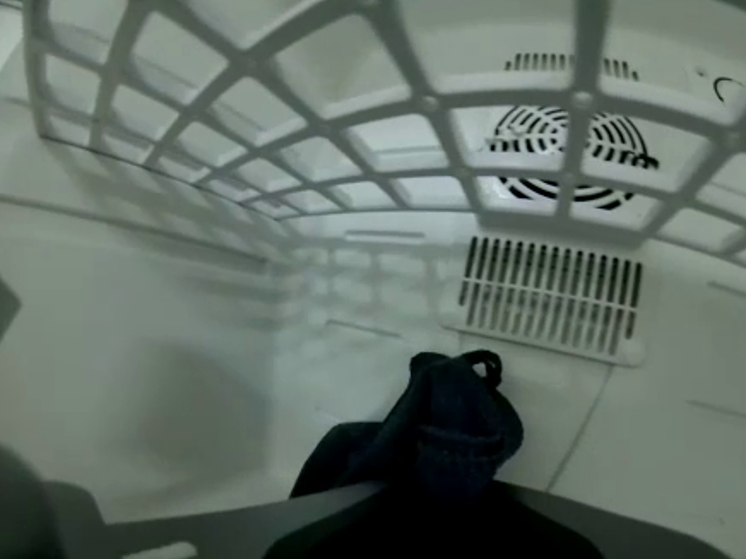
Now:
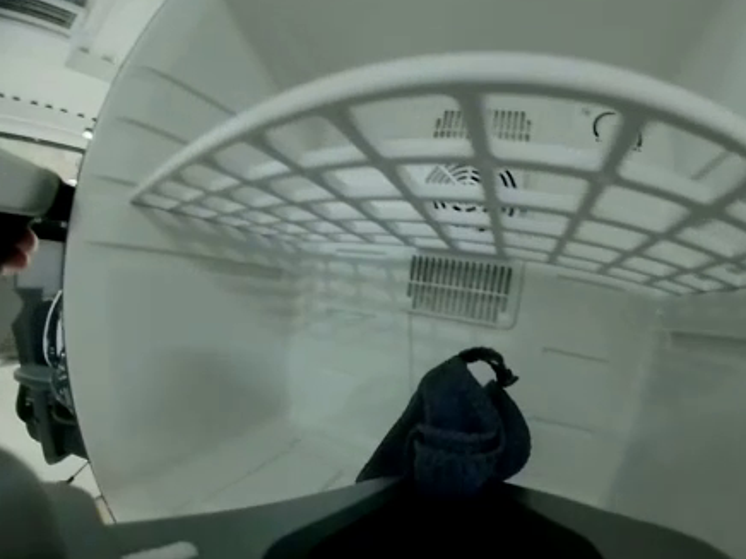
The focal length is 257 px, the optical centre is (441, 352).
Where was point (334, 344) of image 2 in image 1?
[336, 376]
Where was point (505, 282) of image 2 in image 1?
[632, 288]
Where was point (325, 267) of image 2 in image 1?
[330, 258]
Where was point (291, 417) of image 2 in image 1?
[275, 472]
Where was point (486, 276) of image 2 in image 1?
[599, 275]
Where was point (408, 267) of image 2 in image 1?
[462, 256]
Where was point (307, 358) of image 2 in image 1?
[297, 392]
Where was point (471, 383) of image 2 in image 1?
on the gripper
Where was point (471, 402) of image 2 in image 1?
on the gripper
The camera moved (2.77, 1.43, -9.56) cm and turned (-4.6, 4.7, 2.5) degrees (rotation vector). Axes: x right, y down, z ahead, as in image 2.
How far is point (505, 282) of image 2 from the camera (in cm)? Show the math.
Match in image 1: (632, 288)
Lens distortion: too large to triangulate
Depth by eye ≈ 20.6 cm
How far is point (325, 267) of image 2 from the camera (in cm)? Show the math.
Match in image 1: (330, 258)
Lens distortion: too large to triangulate
Depth by eye ≈ 24.4 cm
